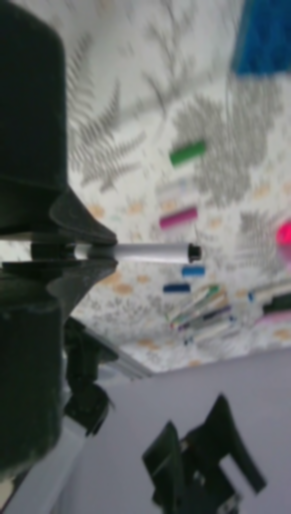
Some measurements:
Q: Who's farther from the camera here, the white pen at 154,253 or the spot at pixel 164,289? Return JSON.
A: {"result": "spot at pixel 164,289"}
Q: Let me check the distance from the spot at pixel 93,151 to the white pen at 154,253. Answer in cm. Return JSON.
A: {"result_cm": 13.7}
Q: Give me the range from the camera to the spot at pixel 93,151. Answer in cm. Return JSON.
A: {"result_cm": 22.2}
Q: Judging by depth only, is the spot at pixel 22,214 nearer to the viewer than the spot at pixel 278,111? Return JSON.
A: {"result": true}
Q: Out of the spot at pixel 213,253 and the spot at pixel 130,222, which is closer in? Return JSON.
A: {"result": "spot at pixel 130,222"}
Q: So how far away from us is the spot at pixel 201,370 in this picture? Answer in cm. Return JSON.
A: {"result_cm": 72.8}
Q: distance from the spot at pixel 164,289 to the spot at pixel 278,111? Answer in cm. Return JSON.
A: {"result_cm": 25.9}
